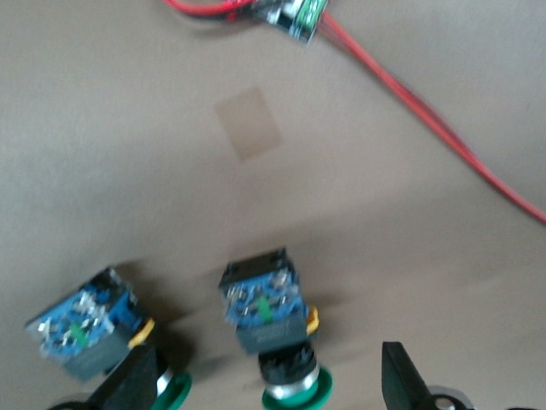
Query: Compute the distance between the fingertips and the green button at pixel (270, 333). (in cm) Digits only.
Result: 1.9
